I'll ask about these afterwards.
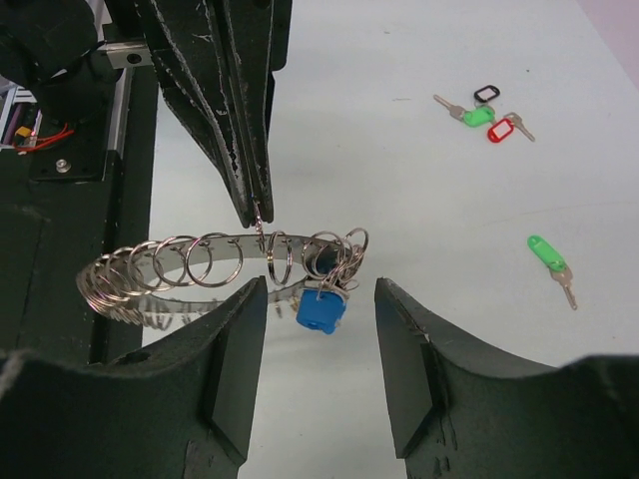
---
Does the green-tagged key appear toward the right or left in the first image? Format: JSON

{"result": "right"}

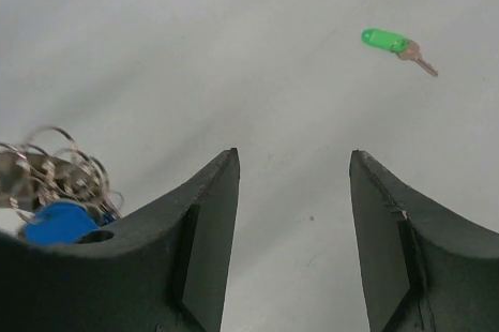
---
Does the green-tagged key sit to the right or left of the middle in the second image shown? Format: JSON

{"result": "right"}

